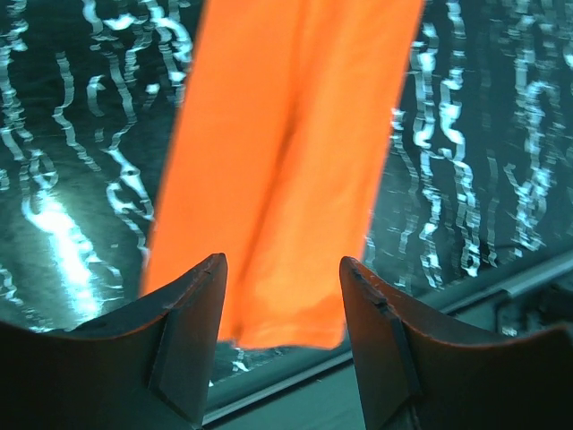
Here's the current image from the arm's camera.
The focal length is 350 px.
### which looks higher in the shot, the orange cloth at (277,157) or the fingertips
the orange cloth at (277,157)

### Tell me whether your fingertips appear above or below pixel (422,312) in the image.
above

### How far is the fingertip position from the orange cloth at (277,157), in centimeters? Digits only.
17.3

